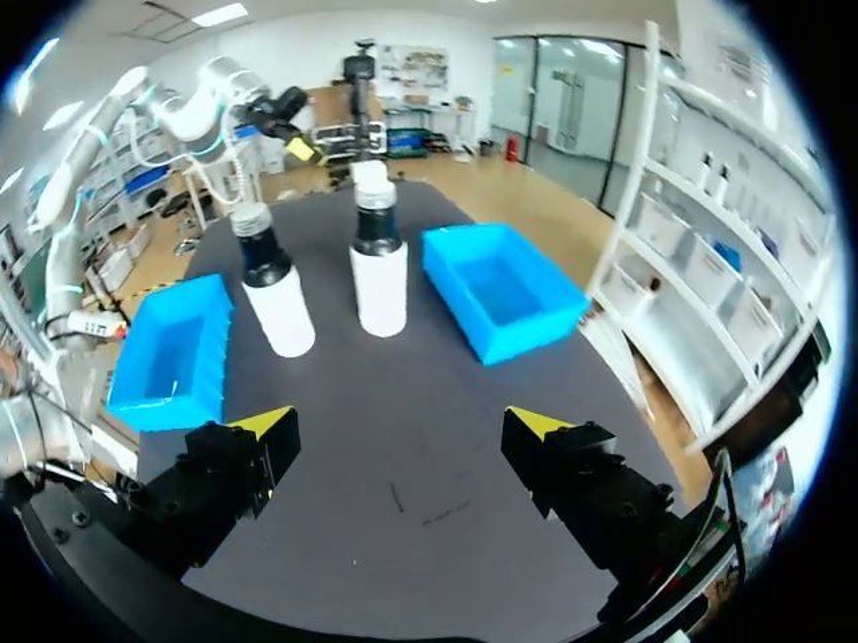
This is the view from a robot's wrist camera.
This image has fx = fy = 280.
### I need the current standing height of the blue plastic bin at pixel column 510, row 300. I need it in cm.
around 7.1cm

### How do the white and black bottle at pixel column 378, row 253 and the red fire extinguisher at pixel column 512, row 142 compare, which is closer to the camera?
the white and black bottle

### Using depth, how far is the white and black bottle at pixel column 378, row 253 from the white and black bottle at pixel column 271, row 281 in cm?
around 11.7cm

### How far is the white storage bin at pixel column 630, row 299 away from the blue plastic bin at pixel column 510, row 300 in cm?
around 121.6cm

